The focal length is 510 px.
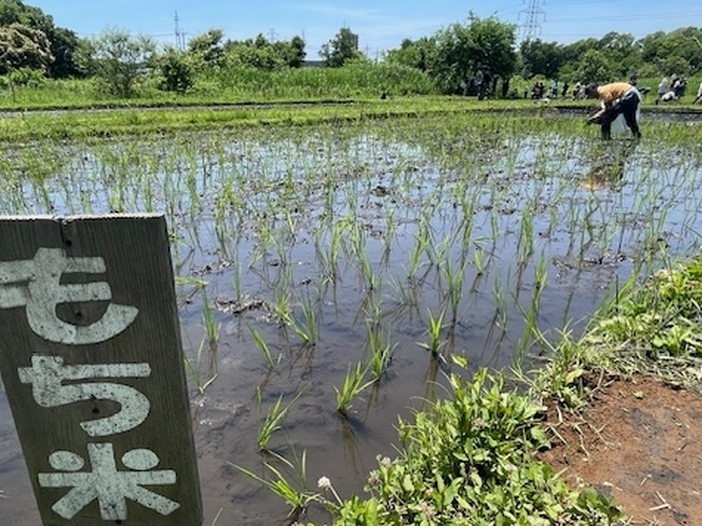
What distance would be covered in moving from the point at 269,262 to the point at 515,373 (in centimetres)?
260

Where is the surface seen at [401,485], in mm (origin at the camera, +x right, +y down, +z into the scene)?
(184, 825, 1851)

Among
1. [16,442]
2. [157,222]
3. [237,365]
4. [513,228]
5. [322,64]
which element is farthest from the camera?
[322,64]

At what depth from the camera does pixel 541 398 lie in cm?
245

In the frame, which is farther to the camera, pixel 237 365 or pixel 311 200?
pixel 311 200

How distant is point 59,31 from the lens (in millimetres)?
40439

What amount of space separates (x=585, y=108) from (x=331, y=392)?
63.0ft

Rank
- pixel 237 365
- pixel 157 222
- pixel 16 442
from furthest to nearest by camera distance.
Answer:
pixel 237 365 > pixel 16 442 > pixel 157 222

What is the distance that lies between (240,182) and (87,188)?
1.92m

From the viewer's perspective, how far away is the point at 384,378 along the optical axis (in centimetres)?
307

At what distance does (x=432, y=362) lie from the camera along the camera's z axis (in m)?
3.27

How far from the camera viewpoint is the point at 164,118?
1190 cm

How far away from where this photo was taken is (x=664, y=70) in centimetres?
3669

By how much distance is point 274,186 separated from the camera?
22.3ft

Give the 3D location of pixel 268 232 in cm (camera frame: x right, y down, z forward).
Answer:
(-77, -28, 469)

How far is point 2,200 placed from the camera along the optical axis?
5587mm

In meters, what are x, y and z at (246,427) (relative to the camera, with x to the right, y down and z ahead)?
(-0.56, 0.88, 2.64)

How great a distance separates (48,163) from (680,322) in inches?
306

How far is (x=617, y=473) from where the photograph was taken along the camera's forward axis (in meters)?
2.00

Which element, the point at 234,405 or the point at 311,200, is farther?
the point at 311,200

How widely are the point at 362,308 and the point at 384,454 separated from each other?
154 centimetres

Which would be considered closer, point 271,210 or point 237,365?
point 237,365

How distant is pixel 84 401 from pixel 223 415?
5.37 feet
